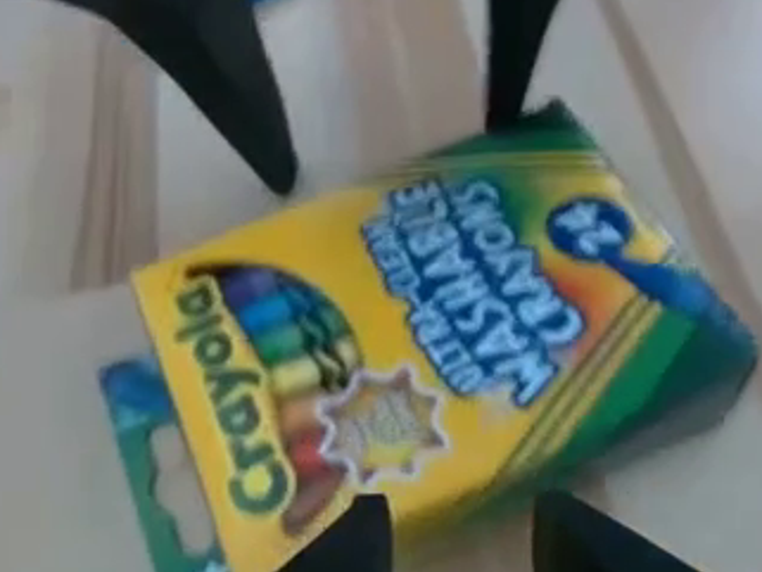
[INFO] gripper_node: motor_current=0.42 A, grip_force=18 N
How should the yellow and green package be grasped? Gently, to avoid crushing it.
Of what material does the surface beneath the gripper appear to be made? The surface appears to be made of wood.
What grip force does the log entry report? 18 N
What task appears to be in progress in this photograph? The gripper appears to be picking up or setting down a box of crayons.
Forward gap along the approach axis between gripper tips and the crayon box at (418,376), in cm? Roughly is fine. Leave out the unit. 3
